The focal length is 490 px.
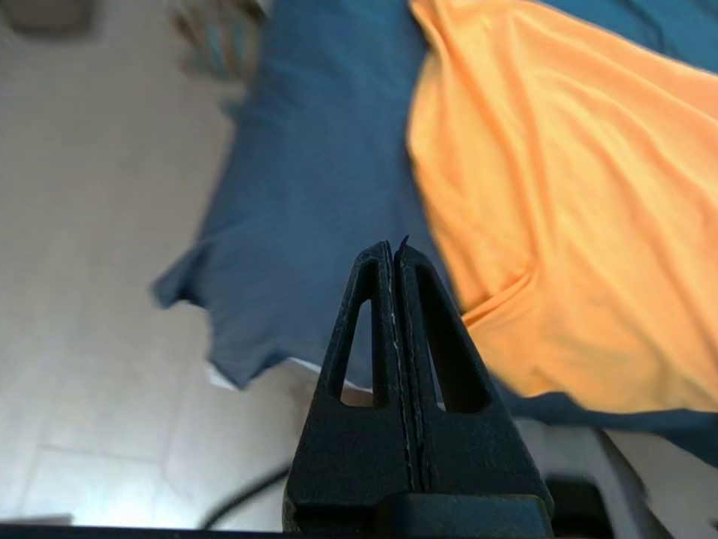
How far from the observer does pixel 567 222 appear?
412mm

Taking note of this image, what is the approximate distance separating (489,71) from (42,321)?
0.901 m

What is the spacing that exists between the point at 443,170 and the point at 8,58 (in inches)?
43.67

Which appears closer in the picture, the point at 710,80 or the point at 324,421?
the point at 324,421

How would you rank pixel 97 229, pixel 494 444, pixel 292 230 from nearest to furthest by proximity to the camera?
pixel 494 444 < pixel 292 230 < pixel 97 229

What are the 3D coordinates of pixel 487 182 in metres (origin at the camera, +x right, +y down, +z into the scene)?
(0.106, -0.072, 0.406)

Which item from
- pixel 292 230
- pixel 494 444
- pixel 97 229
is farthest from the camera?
pixel 97 229

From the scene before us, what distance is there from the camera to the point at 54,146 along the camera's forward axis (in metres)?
1.004

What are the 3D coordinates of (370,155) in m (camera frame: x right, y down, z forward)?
(0.009, -0.093, 0.399)

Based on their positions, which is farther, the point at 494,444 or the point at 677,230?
the point at 677,230

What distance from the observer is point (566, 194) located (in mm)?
418

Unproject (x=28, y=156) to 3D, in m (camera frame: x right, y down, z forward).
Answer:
(-0.684, -0.233, 0.988)

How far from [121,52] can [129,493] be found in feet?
3.063

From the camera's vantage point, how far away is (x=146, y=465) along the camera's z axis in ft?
2.875

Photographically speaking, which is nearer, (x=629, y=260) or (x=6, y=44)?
(x=629, y=260)

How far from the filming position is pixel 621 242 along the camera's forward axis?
421mm

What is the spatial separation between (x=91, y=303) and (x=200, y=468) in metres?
0.381

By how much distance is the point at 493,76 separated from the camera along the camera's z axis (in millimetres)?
440

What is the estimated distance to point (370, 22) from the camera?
17.06 inches

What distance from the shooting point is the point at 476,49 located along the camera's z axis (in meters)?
0.443

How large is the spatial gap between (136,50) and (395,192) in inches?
38.85

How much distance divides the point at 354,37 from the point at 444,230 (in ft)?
0.620

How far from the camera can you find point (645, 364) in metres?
0.433
